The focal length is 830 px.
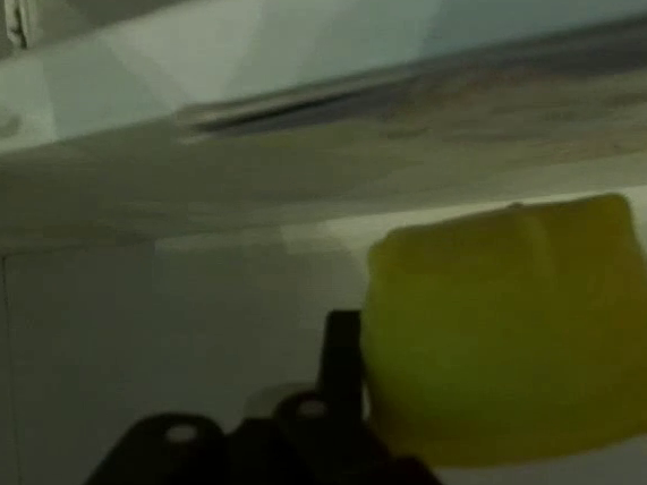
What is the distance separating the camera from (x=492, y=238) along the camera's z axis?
13.1 centimetres

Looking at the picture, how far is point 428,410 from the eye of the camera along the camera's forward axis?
128 millimetres

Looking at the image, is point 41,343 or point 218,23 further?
point 41,343

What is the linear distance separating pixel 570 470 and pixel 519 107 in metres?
0.41

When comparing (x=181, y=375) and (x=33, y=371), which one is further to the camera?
(x=33, y=371)

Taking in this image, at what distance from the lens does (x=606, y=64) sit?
12.2cm

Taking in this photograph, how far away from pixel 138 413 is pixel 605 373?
2.103 ft

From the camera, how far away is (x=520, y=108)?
0.16m

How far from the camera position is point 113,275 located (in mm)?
721

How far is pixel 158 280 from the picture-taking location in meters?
0.69

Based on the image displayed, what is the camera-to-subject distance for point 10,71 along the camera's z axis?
0.17 metres

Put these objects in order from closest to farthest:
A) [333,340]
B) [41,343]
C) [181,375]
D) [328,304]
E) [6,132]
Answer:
[333,340]
[6,132]
[328,304]
[181,375]
[41,343]

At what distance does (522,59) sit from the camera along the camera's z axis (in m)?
0.12

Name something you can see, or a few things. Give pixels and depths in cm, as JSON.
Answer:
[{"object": "yellow bowl", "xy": [521, 342], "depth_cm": 12.3}]

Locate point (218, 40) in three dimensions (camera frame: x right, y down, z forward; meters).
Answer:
(-0.018, -0.035, 0.145)

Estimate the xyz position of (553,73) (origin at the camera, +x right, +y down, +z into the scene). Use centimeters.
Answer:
(3.5, -2.6, 12.5)

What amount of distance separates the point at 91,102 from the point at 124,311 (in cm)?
57.6
